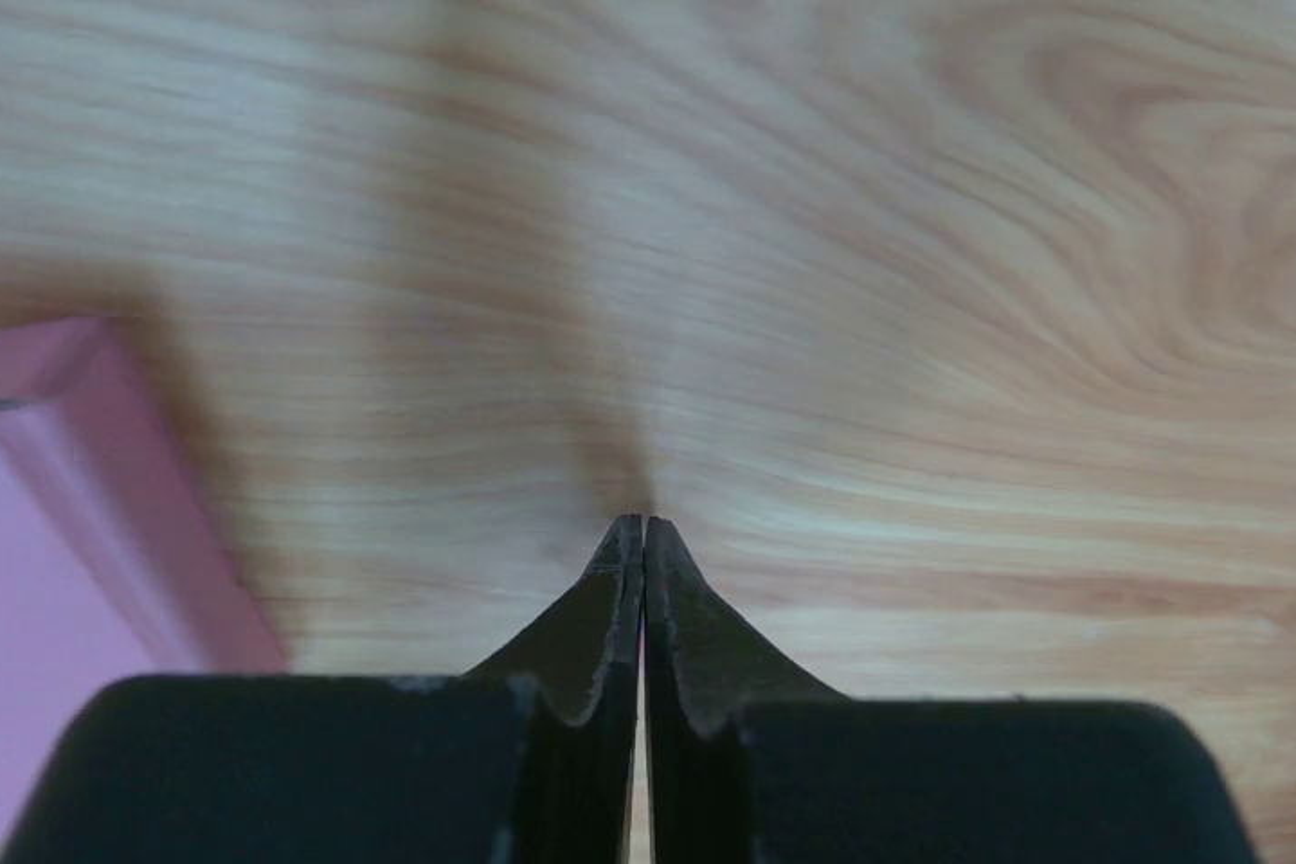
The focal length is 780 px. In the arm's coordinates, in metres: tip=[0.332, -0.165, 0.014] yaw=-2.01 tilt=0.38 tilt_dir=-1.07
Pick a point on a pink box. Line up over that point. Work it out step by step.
Pink box: at (54, 585)
Where the gripper would land: (637, 517)
Gap right in the picture ≈ -0.086 m
Gap up in the picture ≈ 0.023 m (measured parallel to the ground, though from here the point appears below the landing spot)
Picture right, in the arm's axes = (cos(yaw), sin(yaw)) = (cos(-2.01), sin(-2.01)) = (-0.425, -0.905)
Picture up, in the arm's axes = (-sin(yaw), cos(yaw)) = (0.905, -0.425)
Move = gap right × picture right + gap up × picture up = -0.086 × (-0.425, -0.905) + 0.023 × (0.905, -0.425) = (0.057, 0.068) m
New position = tip + move = (0.332, -0.165) + (0.057, 0.068) = (0.389, -0.097) m
Length of the move = √(0.057² + 0.068²) = 0.089 m
Already lined up (within 0.02 m)? 0.089 ≥ 0.02, so no
